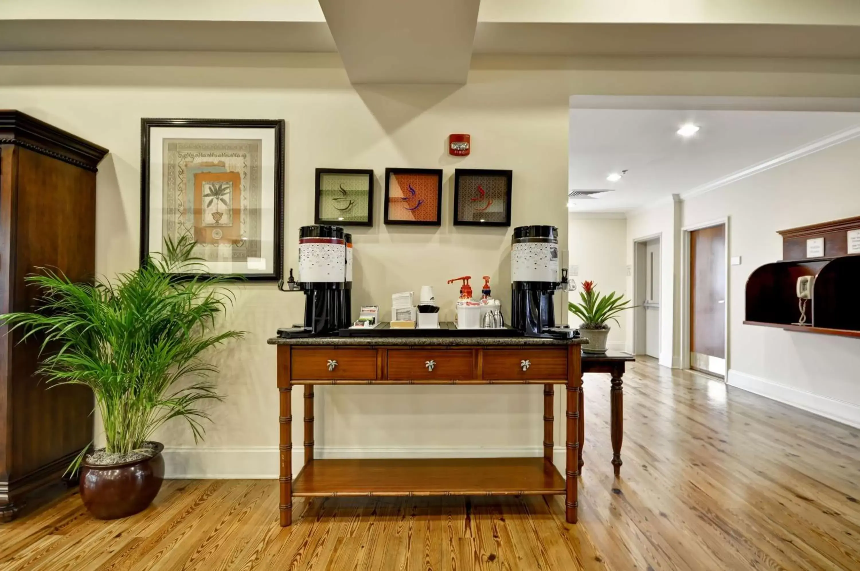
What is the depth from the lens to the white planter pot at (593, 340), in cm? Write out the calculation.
Edge pixels: (579, 330), (609, 330)
Real size across the line of sight ≈ 18.5 cm
Size in the image = 609 − 579 = 30 px
Focal length ≈ 400 px
Distance from the camera = focal length × real size / size in the image = 400 × 18.5 / 30 = 246.7 cm
